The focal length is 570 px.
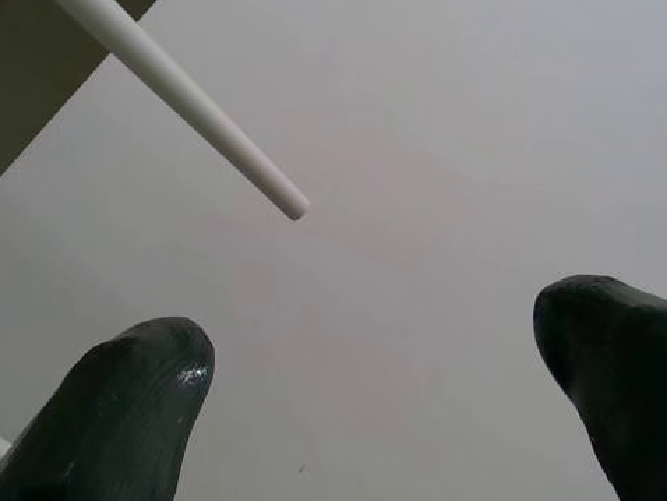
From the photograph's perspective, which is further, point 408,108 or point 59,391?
point 408,108

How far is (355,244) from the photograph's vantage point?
0.516 m

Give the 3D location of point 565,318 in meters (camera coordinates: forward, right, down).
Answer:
(0.095, 0.039, 0.011)

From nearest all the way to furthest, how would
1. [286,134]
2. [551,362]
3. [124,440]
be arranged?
1. [124,440]
2. [551,362]
3. [286,134]

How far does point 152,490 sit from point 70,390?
1.9 centimetres

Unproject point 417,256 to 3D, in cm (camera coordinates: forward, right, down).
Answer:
(52.6, 7.7, 0.5)

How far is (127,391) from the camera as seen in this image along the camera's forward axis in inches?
2.75

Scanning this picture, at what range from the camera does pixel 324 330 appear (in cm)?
52.5

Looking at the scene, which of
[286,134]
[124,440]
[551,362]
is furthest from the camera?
[286,134]

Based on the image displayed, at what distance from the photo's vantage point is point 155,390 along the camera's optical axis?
2.96 inches

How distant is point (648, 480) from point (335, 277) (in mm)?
447

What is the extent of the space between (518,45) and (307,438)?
16.83 inches

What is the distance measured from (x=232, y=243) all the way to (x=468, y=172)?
227mm

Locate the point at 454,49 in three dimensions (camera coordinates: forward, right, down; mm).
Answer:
(527, 110, -185)

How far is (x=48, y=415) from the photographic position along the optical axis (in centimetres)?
6.5

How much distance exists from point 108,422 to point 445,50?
20.44 inches

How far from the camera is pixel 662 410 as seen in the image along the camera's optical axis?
7.0cm

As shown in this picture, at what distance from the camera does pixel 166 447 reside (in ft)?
0.263

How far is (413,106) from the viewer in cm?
52.0

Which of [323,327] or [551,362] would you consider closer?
[551,362]

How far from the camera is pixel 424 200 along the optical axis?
1.718 ft

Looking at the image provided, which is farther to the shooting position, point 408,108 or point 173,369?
point 408,108

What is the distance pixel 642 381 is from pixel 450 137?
0.474m
